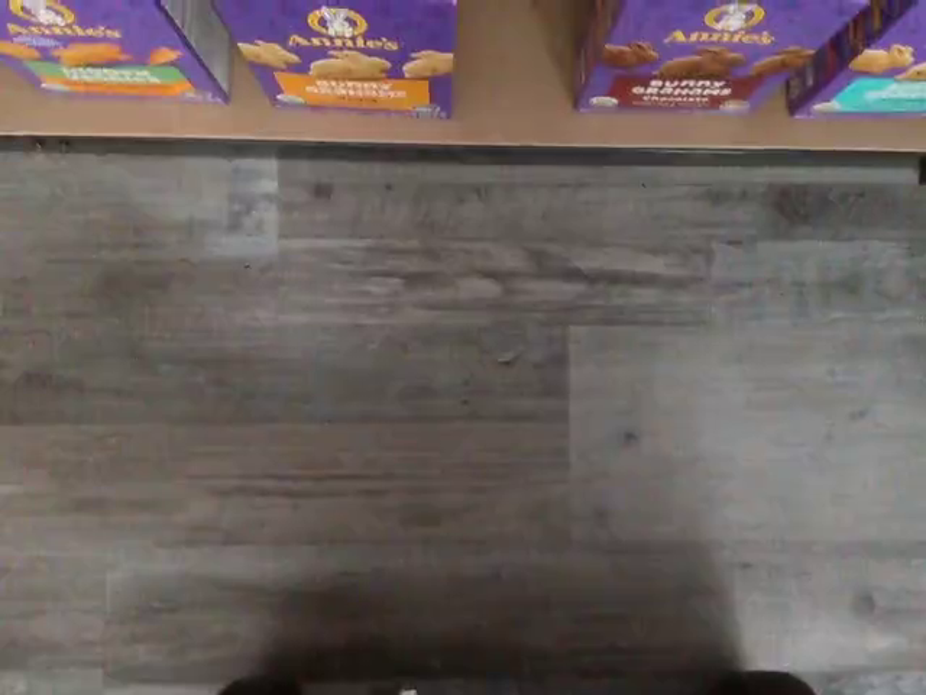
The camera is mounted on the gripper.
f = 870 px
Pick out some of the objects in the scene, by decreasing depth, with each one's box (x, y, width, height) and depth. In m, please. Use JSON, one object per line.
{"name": "purple snack box", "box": [787, 0, 139, 117], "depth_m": 0.590}
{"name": "purple snack box", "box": [577, 0, 287, 113], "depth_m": 0.572}
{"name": "purple snack box", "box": [0, 0, 230, 103], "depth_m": 0.561}
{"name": "purple snack box", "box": [216, 0, 241, 119], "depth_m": 0.556}

